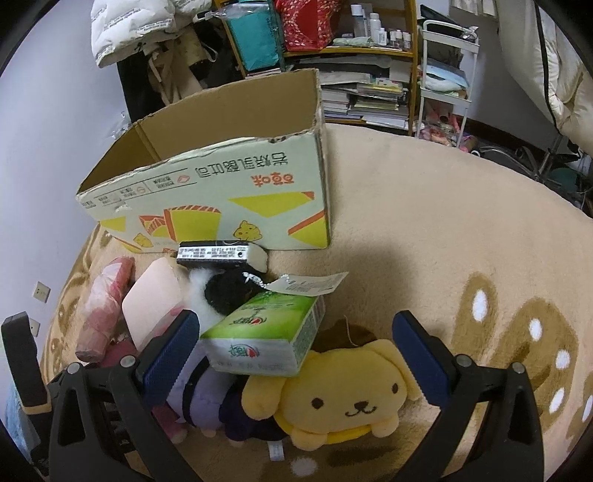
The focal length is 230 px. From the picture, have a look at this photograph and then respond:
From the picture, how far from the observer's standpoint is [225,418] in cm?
11.5

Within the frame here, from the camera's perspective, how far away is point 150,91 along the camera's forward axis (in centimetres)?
64.0

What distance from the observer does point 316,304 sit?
14.4 centimetres

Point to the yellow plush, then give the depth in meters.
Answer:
(345, 400), 0.102 meters

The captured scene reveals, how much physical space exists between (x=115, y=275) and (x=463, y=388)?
0.987 ft

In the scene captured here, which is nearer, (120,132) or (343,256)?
(343,256)

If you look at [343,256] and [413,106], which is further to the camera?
[413,106]

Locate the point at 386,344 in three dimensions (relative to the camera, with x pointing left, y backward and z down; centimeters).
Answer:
(-5.8, -13.0, 6.4)

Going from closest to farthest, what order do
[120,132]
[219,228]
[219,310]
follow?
[219,310] < [219,228] < [120,132]

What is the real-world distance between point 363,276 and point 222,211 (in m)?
0.122

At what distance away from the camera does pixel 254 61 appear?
0.660 meters

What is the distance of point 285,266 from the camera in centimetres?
19.9

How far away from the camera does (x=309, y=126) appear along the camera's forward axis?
23.5 cm

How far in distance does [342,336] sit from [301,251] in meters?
0.089

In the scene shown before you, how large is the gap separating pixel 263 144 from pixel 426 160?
230 millimetres

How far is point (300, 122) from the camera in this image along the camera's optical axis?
0.232m

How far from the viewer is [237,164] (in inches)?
4.83

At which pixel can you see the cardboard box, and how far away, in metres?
[222, 200], 0.151 metres

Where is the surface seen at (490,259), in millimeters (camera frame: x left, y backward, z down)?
(-189, -162, 13)
